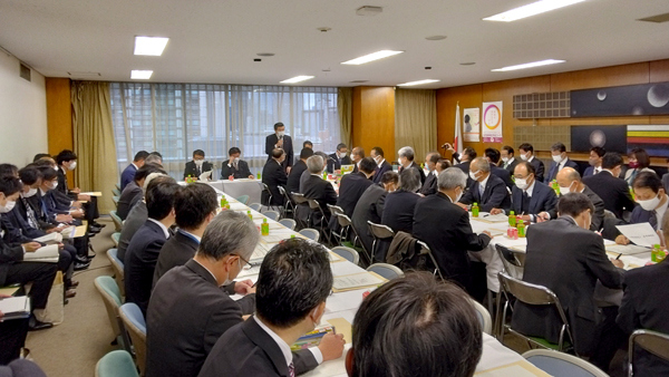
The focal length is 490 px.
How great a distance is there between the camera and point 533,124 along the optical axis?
11016 millimetres

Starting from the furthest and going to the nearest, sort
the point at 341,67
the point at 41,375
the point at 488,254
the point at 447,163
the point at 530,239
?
the point at 341,67
the point at 447,163
the point at 488,254
the point at 530,239
the point at 41,375

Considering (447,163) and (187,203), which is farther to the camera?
(447,163)

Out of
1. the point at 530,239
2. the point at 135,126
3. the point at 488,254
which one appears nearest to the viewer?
the point at 530,239

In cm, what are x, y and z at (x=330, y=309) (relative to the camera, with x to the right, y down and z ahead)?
(-2, 64, 260)

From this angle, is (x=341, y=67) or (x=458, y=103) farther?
(x=458, y=103)

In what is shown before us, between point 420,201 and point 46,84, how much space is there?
8876 mm

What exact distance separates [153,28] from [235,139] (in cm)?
690

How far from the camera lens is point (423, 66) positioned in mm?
8688

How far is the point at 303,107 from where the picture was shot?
12.7 metres

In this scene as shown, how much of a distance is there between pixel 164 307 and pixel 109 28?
4.19m

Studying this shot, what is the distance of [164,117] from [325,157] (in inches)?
161

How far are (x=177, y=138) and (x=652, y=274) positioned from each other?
34.7 feet

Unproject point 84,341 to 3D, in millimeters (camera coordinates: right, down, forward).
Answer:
(-2166, 1326, 4281)

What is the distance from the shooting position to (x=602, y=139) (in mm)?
9492

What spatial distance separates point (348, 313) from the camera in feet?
8.36

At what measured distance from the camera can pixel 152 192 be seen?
3.16m

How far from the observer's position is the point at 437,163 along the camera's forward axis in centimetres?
752

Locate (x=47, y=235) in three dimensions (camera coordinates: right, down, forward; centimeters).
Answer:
(-278, 46, 479)

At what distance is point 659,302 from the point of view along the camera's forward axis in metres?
2.35

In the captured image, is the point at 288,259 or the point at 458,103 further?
the point at 458,103

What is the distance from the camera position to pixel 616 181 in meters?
5.73

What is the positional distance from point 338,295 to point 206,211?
878mm
